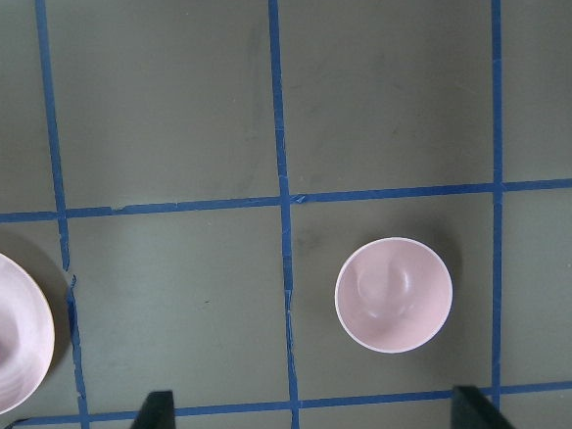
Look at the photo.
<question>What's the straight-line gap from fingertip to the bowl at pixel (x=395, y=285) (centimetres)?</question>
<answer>Right now, the bowl at pixel (x=395, y=285) is 37.1 centimetres from the gripper tips.</answer>
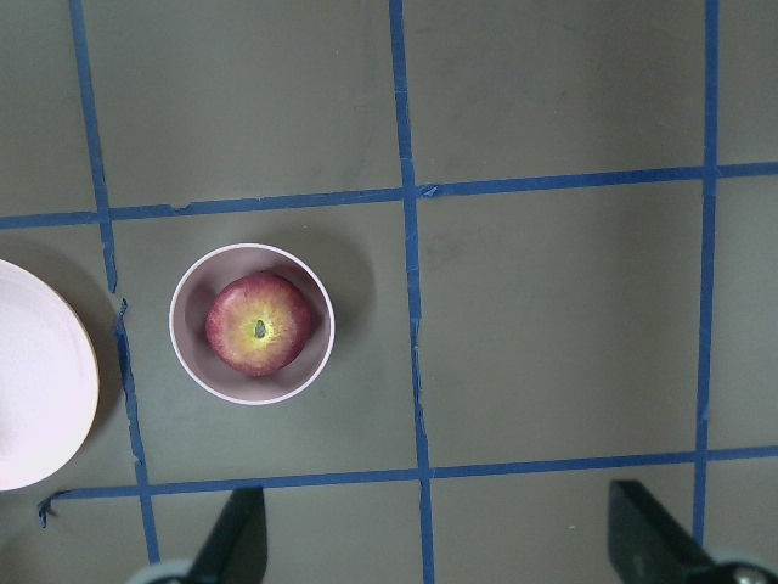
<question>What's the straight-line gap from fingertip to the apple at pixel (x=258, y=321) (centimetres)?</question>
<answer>Right now, the apple at pixel (x=258, y=321) is 25.8 centimetres from the gripper tips.</answer>
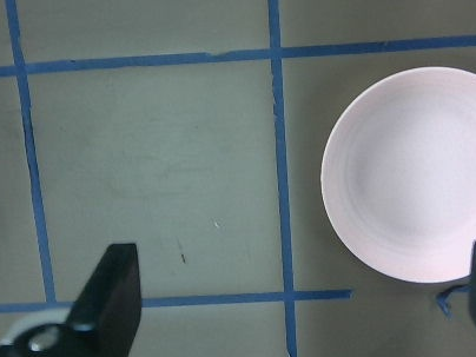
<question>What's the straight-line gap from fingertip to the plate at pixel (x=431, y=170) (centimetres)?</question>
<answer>Right now, the plate at pixel (x=431, y=170) is 38.7 centimetres from the gripper tips.</answer>
